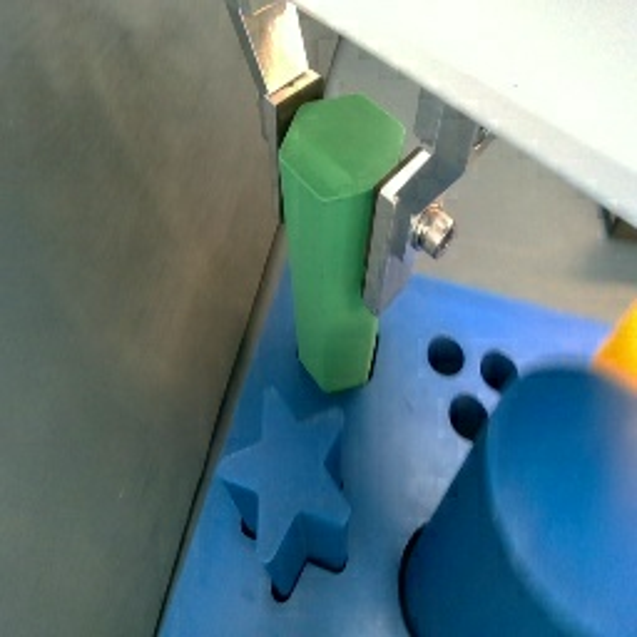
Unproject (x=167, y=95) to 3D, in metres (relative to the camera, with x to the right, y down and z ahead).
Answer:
(-0.093, -0.110, 0.252)

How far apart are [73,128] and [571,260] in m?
0.334

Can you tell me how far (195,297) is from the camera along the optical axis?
9.44 inches

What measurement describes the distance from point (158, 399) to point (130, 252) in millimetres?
63

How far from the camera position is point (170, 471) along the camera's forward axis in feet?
0.685

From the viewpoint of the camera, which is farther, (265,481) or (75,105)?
(75,105)

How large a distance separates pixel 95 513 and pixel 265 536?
0.108m

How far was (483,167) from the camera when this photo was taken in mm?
336

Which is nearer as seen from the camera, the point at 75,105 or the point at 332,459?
the point at 332,459

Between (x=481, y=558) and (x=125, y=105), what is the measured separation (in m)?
0.247

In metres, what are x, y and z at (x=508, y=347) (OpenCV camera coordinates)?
(0.103, 0.010, 0.201)

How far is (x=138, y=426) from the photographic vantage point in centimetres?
20.1

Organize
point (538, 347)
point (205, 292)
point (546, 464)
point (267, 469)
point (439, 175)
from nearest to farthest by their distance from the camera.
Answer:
point (546, 464)
point (439, 175)
point (267, 469)
point (538, 347)
point (205, 292)

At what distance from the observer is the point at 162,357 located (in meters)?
0.218

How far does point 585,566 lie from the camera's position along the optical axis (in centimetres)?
6.6

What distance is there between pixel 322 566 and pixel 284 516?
0.163ft

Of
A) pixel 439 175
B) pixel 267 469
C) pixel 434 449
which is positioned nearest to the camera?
pixel 439 175

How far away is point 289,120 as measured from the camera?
0.134 metres

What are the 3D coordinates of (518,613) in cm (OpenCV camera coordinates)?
(3.8, 4.0, 7.1)

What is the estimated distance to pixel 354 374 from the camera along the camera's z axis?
0.187 m

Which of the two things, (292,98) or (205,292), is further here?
(205,292)

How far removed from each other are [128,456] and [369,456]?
4.72 inches

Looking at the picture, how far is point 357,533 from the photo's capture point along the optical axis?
0.165 metres
